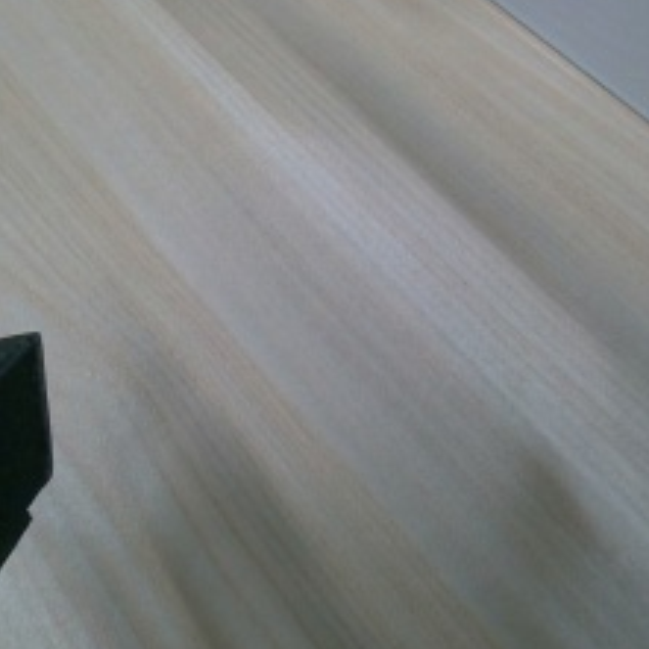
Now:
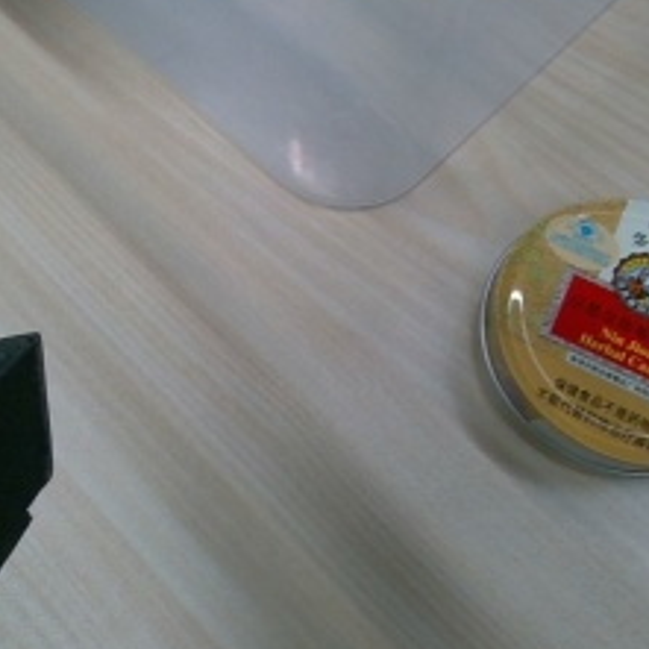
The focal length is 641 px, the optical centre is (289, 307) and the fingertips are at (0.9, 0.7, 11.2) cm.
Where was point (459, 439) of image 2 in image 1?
out of view
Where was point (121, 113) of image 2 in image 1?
[434, 34]
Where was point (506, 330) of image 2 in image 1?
out of view
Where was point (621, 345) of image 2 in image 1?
out of view
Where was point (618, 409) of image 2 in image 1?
out of view
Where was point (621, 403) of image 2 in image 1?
out of view
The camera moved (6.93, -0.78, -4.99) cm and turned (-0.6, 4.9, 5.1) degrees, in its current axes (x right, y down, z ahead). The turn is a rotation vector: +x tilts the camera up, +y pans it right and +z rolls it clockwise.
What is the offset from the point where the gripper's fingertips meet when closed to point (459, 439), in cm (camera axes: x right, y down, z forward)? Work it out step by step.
In image 1: out of view, so can't triangulate
Depth ≈ 16.9 cm
Right of the camera = (x − centre x) × depth / focal length = (459 − 289) × 16.9 / 641 = 4.5 cm
Down from the camera = (y − centre y) × depth / focal length = (439 − 307) × 16.9 / 641 = 3.5 cm
From the fingertips = (right, down, depth) − fingertips = (4.5, 3.5, 16.9) − (0.9, 0.7, 11.2) = (3.6, 2.8, 5.7) cm
Between the fingers? no
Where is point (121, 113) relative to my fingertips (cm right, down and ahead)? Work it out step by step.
In image 1: (434, 34)
Lens distortion: small
Without the rotation = (434, 34) rotated by (0.6, -4.9, -5.1) degrees = (353, 21)
Shift in x = 353 − 121 = 232 px
Pixels from centre = 353 − 289 = 64 px
Depth = (focal length × move right − pixels from centre × move ahead) / shift = (641 × 6.93 − 64 × (-4.99)) / 232 = (4442.13 − (-319.36)) / 232 = 4761.49 / 232 = 20.5 cm
Right of the camera = (x − centre x) × depth / focal length = (121 − 289) × 20.5 / 641 = -5.4 cm
Down from the camera = (y − centre y) × depth / focal length = (113 − 307) × 20.5 / 641 = -6.2 cm
From the fingertips = (right, down, depth) − fingertips = (-5.4, -6.2, 20.5) − (0.9, 0.7, 11.2) = (-6.3, -6.9, 9.3) cm
Between the fingers? no
